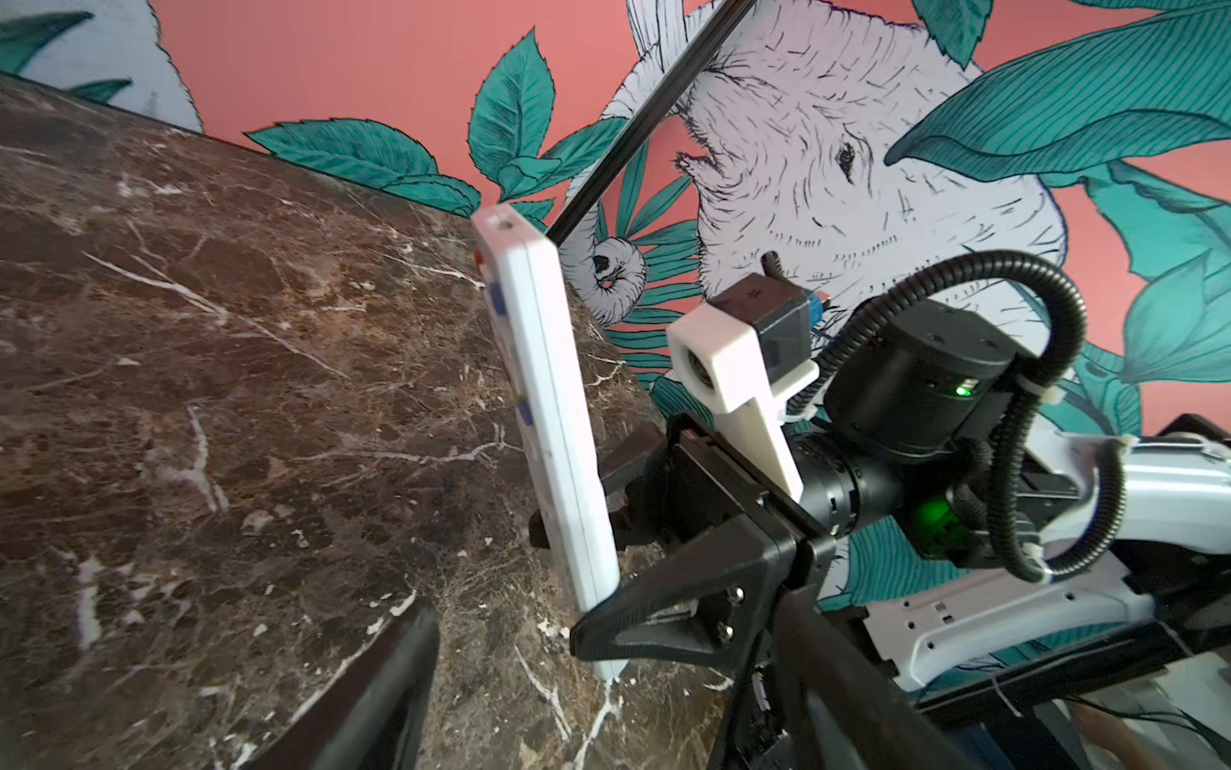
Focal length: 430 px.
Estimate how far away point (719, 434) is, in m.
0.218
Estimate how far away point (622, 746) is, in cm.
34.1
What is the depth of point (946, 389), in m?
0.182
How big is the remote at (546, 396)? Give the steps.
True size ≈ 13.1 cm
Edge pixels: (507, 205), (591, 608)
Apparent size = √((591 - 507)² + (608 - 205)²) = 412 px
